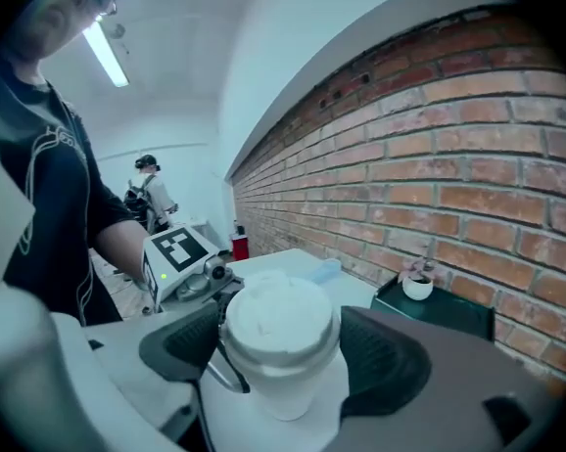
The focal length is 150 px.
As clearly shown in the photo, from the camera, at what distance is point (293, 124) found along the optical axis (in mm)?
638

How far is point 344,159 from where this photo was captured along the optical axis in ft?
1.43

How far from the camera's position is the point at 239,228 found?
2.01m

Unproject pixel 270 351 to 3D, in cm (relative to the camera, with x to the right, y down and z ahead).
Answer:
(-0.6, 6.6, 6.3)

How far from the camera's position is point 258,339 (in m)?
0.07

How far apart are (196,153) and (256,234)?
186.1 centimetres

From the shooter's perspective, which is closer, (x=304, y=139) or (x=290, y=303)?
(x=290, y=303)

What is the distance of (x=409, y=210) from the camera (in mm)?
285

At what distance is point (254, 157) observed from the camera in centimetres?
120.2

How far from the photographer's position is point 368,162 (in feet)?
1.19

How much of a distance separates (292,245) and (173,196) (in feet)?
7.58

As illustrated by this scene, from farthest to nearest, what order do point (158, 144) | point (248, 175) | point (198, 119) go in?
point (198, 119)
point (158, 144)
point (248, 175)

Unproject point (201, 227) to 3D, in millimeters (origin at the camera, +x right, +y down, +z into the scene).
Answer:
(-1267, 19, 2115)

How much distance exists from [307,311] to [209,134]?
2924 millimetres

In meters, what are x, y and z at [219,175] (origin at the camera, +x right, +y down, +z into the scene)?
(-1.083, -0.873, 2.358)

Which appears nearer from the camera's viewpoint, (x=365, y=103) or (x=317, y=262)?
(x=365, y=103)

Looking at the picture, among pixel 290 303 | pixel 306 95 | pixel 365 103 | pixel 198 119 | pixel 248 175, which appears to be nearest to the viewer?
pixel 290 303

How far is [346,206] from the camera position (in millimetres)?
460

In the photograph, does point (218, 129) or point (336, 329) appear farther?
point (218, 129)

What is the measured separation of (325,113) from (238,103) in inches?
35.48

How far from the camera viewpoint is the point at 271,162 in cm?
92.0

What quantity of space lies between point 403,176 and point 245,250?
1.93 meters

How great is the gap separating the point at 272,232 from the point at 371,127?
872mm
